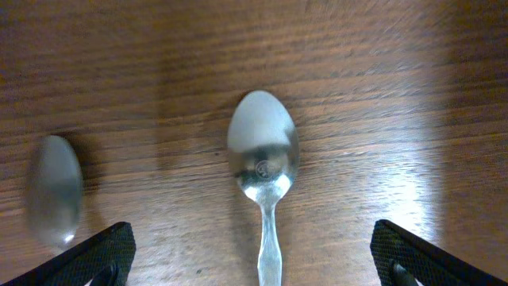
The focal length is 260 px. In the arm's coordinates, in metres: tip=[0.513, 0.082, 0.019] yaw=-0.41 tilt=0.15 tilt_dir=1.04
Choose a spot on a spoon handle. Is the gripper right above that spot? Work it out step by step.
Spoon handle: pixel (271, 258)
Where the gripper would land: (251, 202)
Gap right in the picture: about 0.009 m
Gap up in the picture: about -0.026 m
Picture right, in the arm's axes = (cos(yaw), sin(yaw)) = (cos(-0.41), sin(-0.41)) = (0.917, -0.399)
Picture up, in the arm's axes = (-sin(yaw), cos(yaw)) = (0.399, 0.917)
Move = gap right * picture right + gap up * picture up = 0.009 * (0.917, -0.399) + (-0.026) * (0.399, 0.917) = (-0.002, -0.027) m
New position = tip + move = (0.513, 0.082) + (-0.002, -0.027) = (0.511, 0.055) m
Distance to move = sqrt((-0.002)^2 + (-0.027)^2) = 0.027 m
Lined up (within 0.02 m)? 0.027 >= 0.02, so no
